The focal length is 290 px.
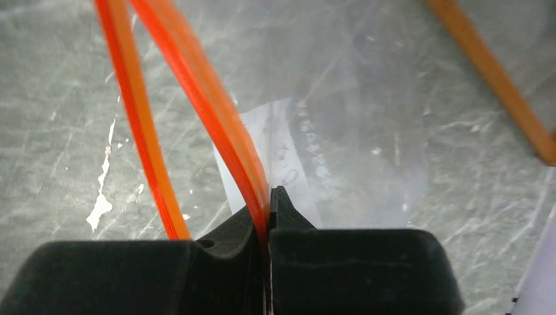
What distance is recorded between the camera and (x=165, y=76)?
0.268 meters

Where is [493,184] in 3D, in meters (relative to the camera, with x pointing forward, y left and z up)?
(0.387, -0.289, -0.039)

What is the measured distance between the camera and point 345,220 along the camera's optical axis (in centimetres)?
34.4

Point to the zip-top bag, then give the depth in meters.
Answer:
(367, 131), 0.326 meters

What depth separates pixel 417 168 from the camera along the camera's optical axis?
35.3 cm

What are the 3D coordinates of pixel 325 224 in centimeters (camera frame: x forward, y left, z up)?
(33.9, -5.1, -8.1)

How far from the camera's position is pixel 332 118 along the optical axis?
0.313 meters

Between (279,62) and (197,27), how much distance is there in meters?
0.084

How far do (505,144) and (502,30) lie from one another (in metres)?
0.144

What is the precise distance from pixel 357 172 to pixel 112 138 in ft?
0.853

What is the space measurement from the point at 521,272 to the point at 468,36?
14.96 inches

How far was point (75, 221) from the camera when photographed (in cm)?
27.7

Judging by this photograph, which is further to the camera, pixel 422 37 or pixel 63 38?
pixel 422 37

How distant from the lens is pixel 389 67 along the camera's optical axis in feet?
1.035

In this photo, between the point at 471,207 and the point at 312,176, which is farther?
the point at 471,207

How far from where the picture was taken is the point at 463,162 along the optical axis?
36.7 cm

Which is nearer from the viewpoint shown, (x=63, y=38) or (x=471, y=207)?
(x=63, y=38)

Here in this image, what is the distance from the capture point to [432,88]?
0.333 m
